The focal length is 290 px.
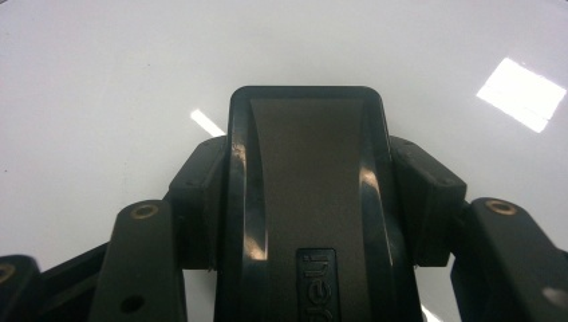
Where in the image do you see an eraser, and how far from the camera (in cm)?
(308, 175), 9.0 cm

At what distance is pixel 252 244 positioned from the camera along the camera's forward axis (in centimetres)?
8.0

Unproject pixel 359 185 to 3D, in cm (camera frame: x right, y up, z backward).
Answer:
(2.3, -0.7, -8.9)

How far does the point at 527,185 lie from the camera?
13.5 centimetres

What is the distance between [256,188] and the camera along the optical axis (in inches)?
3.46

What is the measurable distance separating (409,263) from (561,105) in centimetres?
13.9

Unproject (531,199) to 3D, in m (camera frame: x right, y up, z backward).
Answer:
(0.115, -0.017, -0.134)

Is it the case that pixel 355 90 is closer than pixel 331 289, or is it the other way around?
pixel 331 289

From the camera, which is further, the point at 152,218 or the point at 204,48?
the point at 204,48

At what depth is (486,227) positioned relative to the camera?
0.213 feet

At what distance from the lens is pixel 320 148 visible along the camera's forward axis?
0.094m

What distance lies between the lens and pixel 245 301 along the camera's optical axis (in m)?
0.074

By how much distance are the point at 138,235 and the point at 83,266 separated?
19 millimetres

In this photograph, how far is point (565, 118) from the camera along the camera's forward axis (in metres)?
0.144

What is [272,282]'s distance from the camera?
0.076 m

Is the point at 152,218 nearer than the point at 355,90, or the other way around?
the point at 152,218

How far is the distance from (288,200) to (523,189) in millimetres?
121
